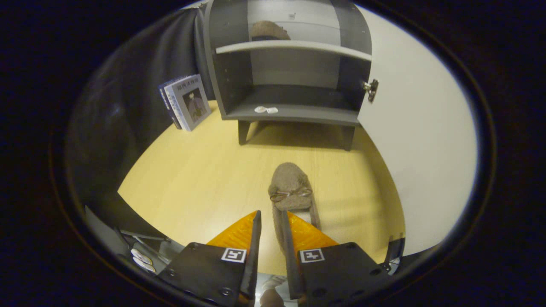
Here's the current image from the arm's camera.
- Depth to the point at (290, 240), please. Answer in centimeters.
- Depth: 8.6 cm.
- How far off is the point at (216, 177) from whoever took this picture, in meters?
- The point at (216, 177) sits about 0.336 m away.
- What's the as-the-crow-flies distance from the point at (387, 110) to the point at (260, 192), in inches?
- I get 12.8 in.
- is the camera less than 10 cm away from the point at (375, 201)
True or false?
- False.
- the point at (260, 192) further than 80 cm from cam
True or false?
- False.
